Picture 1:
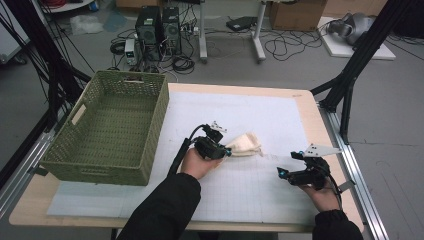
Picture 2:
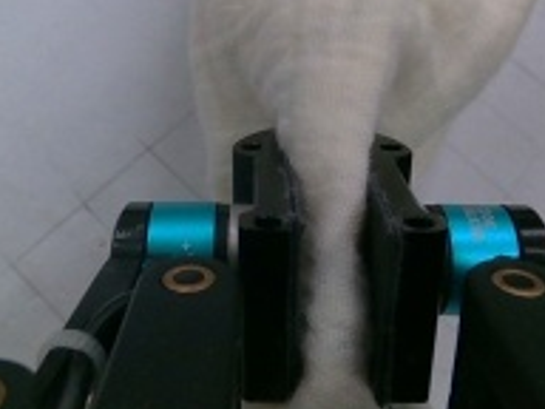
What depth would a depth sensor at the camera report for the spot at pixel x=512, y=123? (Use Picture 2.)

Around 17.4 cm.

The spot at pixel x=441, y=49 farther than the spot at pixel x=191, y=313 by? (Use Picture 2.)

Around 6.4 cm.

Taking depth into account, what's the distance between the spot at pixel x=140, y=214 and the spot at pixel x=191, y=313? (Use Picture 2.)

Around 2.4 cm.

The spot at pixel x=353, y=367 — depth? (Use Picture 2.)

Around 8.9 cm.

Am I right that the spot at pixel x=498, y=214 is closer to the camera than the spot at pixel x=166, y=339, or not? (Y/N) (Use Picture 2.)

N.

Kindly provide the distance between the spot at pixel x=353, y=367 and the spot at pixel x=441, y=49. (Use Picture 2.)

Around 7.3 cm.

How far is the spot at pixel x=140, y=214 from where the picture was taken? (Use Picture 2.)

Around 8.5 cm.

